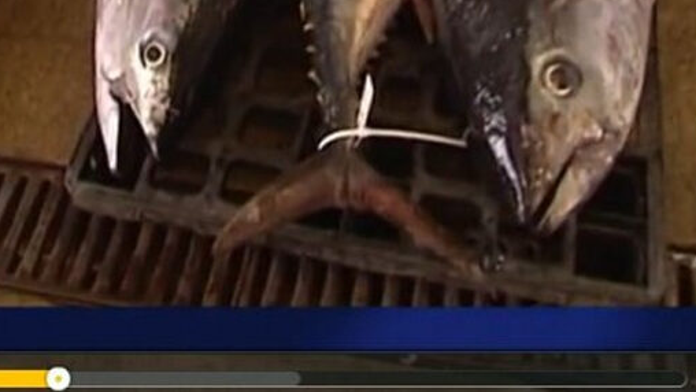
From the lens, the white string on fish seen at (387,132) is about two hundred eighty-five centimetres away.
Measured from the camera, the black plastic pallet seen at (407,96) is three hundred six centimetres away.
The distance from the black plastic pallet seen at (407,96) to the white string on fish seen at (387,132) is twenty-two centimetres.
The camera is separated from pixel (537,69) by two hundred seventy centimetres.
